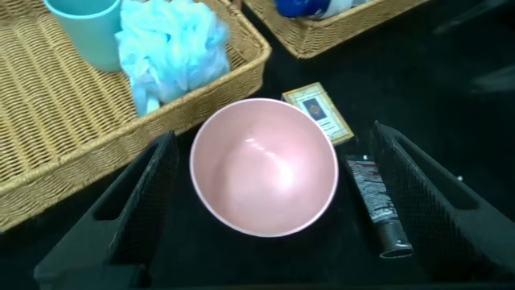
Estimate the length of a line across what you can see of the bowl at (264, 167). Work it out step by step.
Real size ≈ 14.7 cm
Edge pixels: (211, 116), (315, 220)
Size in the image = √((315 - 211)² + (220 - 116)²) = 147 px
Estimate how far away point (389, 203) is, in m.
0.293
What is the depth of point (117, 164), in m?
0.302
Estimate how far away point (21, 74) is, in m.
0.343
